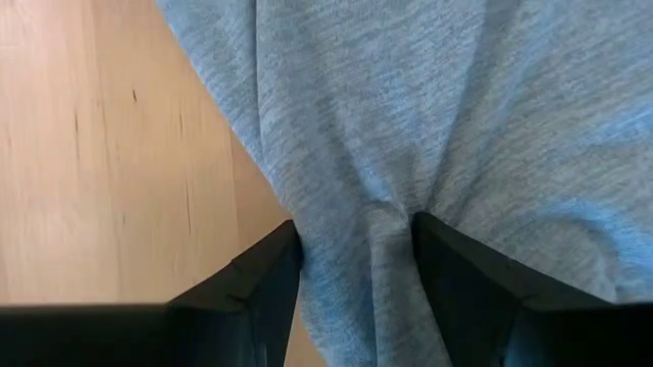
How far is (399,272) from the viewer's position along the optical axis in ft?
0.328

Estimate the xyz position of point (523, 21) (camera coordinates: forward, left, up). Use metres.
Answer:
(0.096, -0.058, 0.048)

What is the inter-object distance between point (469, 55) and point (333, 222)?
65 mm

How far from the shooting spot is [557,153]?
0.096 m

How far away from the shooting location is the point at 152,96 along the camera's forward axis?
9.9cm

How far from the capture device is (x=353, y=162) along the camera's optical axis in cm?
10.2

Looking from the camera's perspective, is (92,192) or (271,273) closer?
(271,273)

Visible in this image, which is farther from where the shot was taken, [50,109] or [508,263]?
[50,109]

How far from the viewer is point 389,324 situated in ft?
0.326

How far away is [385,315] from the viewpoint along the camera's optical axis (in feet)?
0.326

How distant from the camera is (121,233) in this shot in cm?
10.5

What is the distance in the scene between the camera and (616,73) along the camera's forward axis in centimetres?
9.4

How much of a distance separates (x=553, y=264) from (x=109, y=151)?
0.139 meters

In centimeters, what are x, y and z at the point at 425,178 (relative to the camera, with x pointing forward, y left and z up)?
(10.1, -3.1, 0.2)

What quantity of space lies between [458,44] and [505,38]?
14mm

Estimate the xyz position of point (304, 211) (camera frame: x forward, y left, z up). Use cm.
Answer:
(9.8, 0.6, -0.8)

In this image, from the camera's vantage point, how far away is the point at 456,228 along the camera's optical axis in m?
0.101

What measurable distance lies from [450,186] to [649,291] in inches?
2.55

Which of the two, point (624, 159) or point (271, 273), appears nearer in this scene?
point (271, 273)

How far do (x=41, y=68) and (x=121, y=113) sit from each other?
29 mm

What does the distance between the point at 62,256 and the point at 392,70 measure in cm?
12.2
